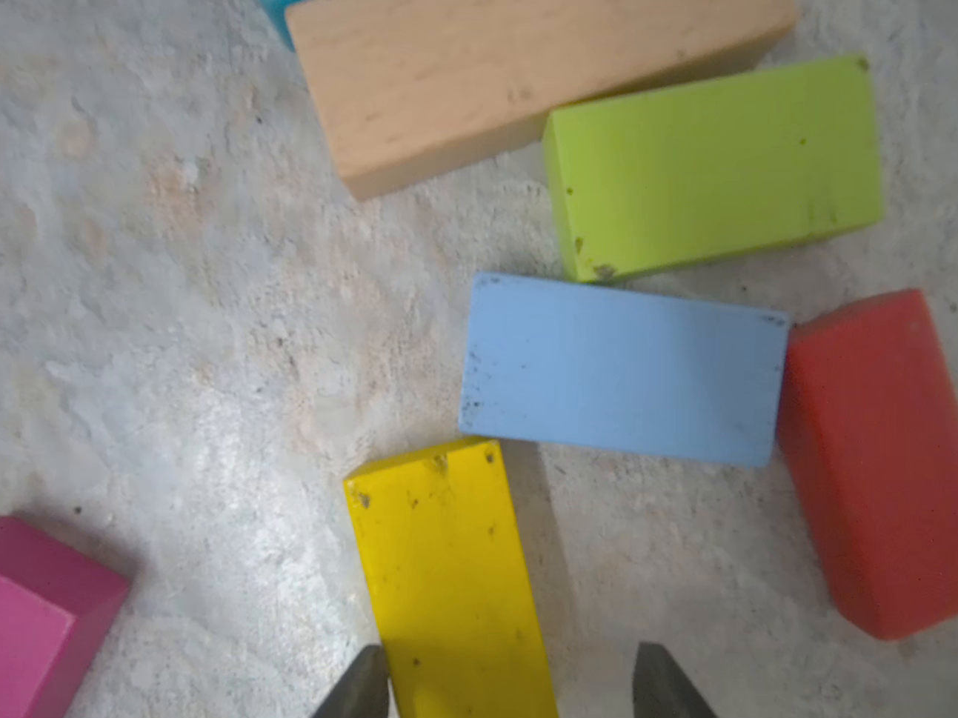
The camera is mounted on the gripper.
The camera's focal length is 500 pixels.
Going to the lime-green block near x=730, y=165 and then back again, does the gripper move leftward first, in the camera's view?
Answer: no
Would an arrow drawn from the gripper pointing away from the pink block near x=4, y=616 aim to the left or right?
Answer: right
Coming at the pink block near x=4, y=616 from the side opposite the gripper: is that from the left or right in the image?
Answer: left
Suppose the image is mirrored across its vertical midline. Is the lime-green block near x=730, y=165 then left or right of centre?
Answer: left
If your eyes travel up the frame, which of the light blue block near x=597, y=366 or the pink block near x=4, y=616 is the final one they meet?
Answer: the light blue block
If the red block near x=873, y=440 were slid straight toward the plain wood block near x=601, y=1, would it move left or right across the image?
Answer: left
